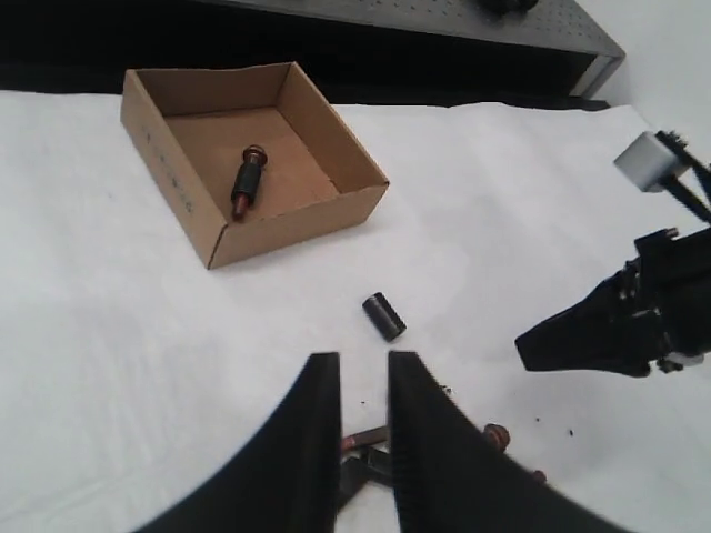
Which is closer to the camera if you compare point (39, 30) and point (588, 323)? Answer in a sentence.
It's point (588, 323).
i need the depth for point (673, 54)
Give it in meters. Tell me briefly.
0.784 m or so.
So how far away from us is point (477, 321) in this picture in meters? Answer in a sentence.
It's roughly 0.454 m from the lens.
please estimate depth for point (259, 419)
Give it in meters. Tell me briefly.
About 0.331 m.
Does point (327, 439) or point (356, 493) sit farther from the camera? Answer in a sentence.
That's point (356, 493).
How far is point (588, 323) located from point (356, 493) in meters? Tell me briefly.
roughly 0.166 m
